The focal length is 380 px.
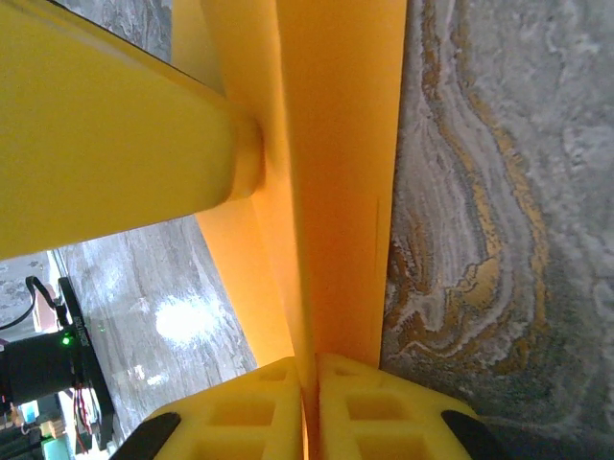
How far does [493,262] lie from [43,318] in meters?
0.550

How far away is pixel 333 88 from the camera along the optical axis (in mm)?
81

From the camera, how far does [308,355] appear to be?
0.083m

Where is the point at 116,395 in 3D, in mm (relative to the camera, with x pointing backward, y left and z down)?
(-314, 162, 140)

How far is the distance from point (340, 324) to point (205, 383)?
102 millimetres

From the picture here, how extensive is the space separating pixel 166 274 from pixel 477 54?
16.5cm

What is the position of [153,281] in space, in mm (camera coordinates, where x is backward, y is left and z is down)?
(-200, 83, 27)

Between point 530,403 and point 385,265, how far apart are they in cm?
3.5

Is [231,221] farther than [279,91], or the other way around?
[231,221]

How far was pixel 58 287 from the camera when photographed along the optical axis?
1.542 feet

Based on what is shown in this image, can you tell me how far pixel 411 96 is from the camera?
0.233 ft

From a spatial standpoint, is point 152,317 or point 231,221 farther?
point 152,317

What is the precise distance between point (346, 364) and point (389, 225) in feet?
0.105

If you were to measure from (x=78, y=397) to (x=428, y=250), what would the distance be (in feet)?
1.471

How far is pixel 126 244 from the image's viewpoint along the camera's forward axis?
233 mm

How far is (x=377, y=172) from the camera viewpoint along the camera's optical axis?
7.8cm

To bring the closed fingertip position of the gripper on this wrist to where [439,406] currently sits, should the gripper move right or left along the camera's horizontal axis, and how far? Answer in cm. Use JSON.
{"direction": "right", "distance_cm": 2.2}

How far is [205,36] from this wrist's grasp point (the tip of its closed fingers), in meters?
0.114

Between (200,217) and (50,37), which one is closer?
(50,37)

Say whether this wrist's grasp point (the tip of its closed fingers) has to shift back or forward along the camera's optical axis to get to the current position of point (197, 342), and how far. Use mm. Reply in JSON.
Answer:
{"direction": "forward", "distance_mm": 72}

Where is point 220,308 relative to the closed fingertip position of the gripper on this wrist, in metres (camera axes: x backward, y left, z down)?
(-0.050, 0.035, -0.006)

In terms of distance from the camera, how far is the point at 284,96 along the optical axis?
0.087 metres

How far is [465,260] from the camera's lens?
0.219ft

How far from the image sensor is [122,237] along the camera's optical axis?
0.239 metres

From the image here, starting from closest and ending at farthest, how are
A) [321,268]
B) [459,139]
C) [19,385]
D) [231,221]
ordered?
[459,139]
[321,268]
[231,221]
[19,385]

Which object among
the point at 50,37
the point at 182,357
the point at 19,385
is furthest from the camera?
the point at 19,385

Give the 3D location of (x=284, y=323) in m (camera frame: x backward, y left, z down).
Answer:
(-0.106, 0.007, 0.026)
